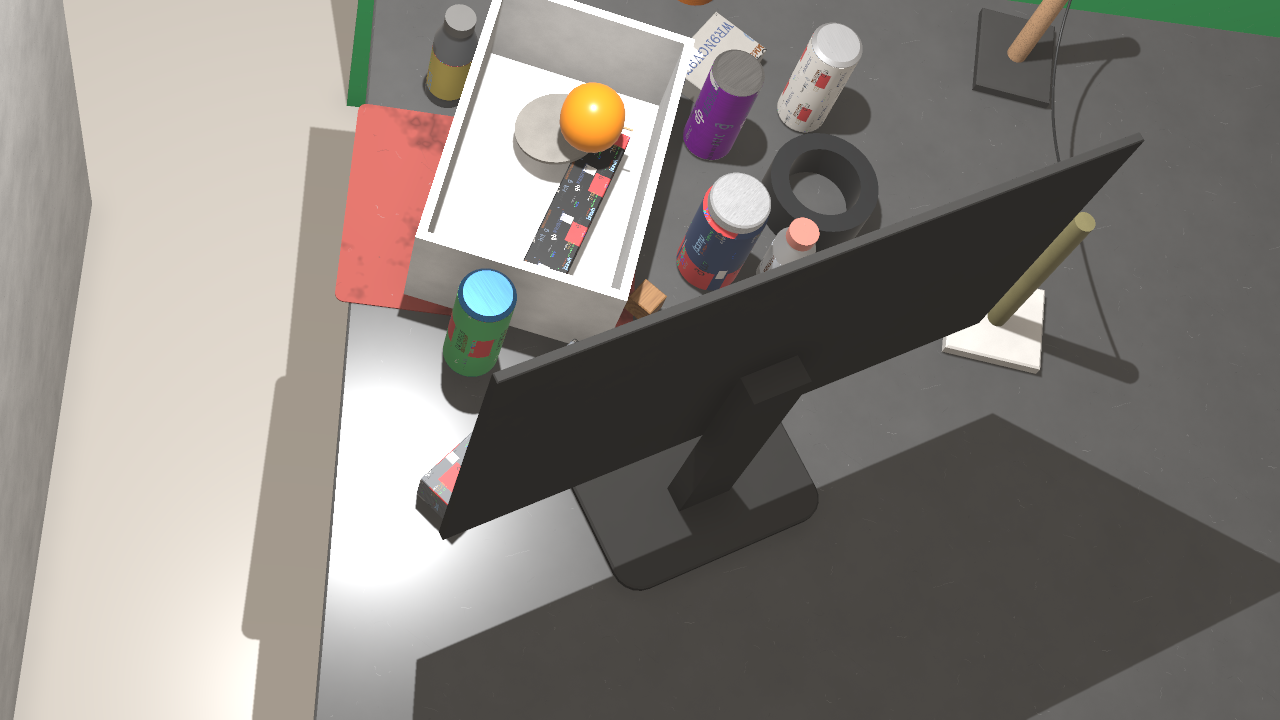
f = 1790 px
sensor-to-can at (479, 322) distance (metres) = 1.59
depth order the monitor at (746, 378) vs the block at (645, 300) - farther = block
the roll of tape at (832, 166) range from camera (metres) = 1.85
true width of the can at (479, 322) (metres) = 0.05
